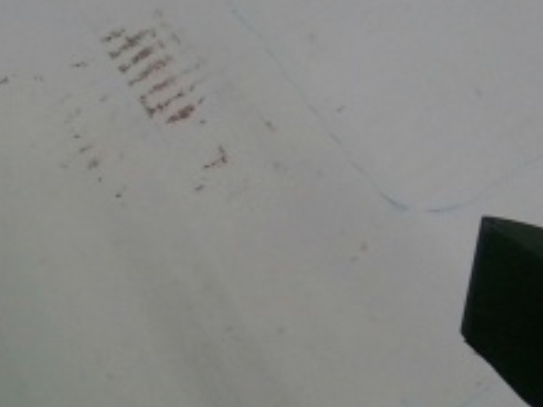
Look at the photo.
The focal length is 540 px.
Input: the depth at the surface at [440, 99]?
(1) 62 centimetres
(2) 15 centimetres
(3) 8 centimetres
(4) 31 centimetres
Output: 4
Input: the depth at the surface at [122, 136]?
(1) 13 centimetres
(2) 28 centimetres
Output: 2
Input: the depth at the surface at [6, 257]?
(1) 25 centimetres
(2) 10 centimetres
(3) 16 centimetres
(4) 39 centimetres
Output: 1
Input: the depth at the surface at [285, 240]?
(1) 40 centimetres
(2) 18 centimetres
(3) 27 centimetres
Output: 3
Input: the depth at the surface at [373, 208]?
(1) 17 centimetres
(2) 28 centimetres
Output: 2
